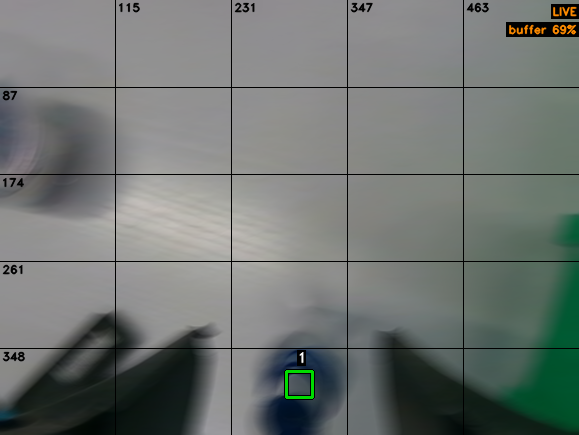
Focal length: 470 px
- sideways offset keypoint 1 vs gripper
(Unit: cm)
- 0.3 centimetres to the right
